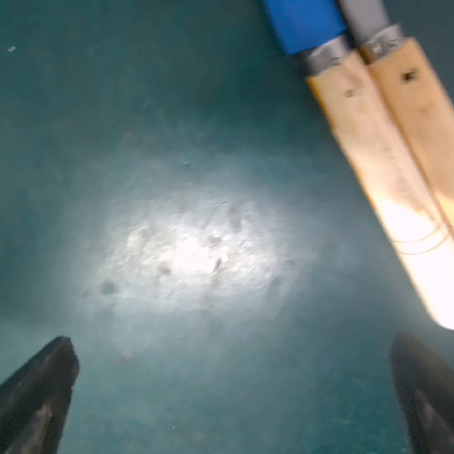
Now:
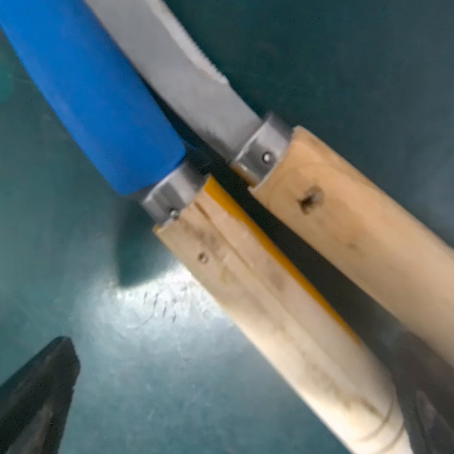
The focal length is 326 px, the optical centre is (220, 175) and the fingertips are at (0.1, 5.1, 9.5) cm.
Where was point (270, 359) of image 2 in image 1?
[369, 175]
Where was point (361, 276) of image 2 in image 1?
[420, 134]
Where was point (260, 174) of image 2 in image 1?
[382, 53]
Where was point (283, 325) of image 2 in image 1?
[390, 147]
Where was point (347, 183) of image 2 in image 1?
[429, 74]
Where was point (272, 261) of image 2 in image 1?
[385, 107]
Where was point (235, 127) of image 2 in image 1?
[373, 23]
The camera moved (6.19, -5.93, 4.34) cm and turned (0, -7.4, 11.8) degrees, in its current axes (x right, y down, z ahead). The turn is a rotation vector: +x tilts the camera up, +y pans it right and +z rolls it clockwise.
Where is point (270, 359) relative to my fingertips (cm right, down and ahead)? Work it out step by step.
In image 1: (369, 175)
Lens distortion: small
With the camera's turn undone = (369, 175) rotated by (0, 7.4, -11.8) degrees = (420, 138)
Shift in y = 138 − 359 = -221 px
Pixels from centre = 138 − 175 = -37 px
Depth = (focal length × move down − pixels from centre × move ahead) ÷ shift = (326 × (-5.93) − (-37) × 4.34) ÷ (-221) = (-1933.18 − (-160.58)) ÷ (-221) = -1772.6 ÷ (-221) = 8.0 cm
Right of the camera ≈ 1.2 cm
Down from the camera ≈ 4.2 cm
From the fingertips = (right, down, depth) − fingertips = (1.2, 4.2, 8.0) − (0.1, 5.1, 9.5) = (1.1, -0.9, -1.5) cm
If I closed now, would that point be between the fingertips? maybe
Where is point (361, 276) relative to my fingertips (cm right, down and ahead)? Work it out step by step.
In image 1: (420, 134)
Lens distortion: small
With the camera's turn undone = (420, 134) rotated by (0, 7.4, -11.8) degrees = (469, 82)
Shift in y = 82 − 276 = -194 px
Pixels from centre = 82 − 175 = -93 px
Depth = (focal length × move down − pixels from centre × move ahead) ÷ shift = (326 × (-5.93) − (-93) × 4.34) ÷ (-194) = (-1933.18 − (-403.62)) ÷ (-194) = -1529.56 ÷ (-194) = 7.9 cm
Right of the camera = (x − centre x) × depth ÷ focal length = (361 − 220) × 7.9 ÷ 326 = 3.4 cm
Down from the camera = (y − centre y) × depth ÷ focal length = (276 − 175) × 7.9 ÷ 326 = 2.4 cm
From the fingertips = (right, down, depth) − fingertips = (3.4, 2.4, 7.9) − (0.1, 5.1, 9.5) = (3.3, -2.7, -1.6) cm
If I closed now, would that point be between the fingertips? no
